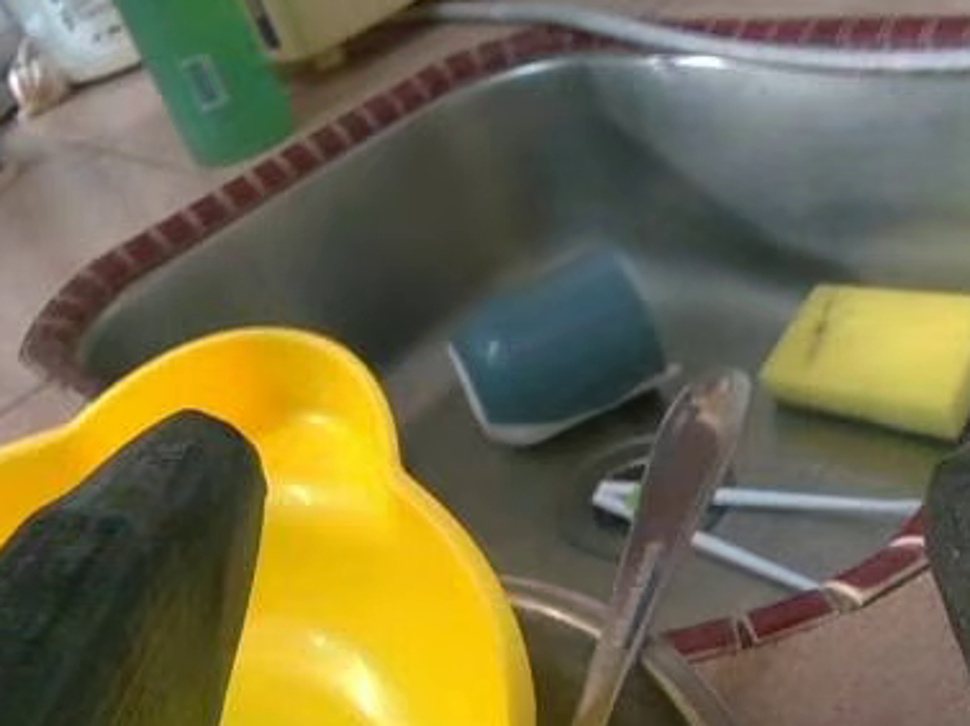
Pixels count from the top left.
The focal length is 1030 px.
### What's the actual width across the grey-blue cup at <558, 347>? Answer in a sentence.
That'd be about 9.6 centimetres.

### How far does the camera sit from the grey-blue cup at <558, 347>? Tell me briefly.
Roughly 49.9 centimetres.

